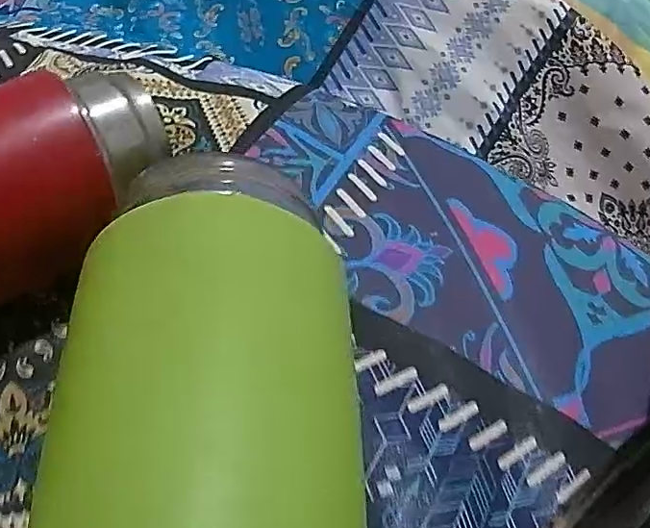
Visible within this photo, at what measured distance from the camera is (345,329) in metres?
0.12

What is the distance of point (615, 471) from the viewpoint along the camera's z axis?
0.429ft

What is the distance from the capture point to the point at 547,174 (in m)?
0.39

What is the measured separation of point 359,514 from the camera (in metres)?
0.09

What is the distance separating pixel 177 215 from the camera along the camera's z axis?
114 millimetres

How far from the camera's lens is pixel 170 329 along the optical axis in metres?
0.10

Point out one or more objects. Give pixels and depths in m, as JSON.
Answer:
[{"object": "green cup", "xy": [204, 494], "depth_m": 0.077}]

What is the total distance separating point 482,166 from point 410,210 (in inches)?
1.78

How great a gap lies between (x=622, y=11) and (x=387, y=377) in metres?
0.41

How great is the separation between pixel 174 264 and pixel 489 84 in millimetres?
336

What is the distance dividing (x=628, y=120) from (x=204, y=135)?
0.30 m

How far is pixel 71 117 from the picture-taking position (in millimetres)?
137

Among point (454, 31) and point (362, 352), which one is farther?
point (454, 31)

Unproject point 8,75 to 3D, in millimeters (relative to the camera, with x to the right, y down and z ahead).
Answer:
(-139, -96, 240)

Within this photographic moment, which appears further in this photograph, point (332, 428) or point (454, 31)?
point (454, 31)

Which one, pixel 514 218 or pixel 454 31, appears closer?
pixel 514 218

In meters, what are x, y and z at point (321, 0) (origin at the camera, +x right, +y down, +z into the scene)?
(0.007, -0.182, 0.383)

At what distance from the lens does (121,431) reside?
0.08m
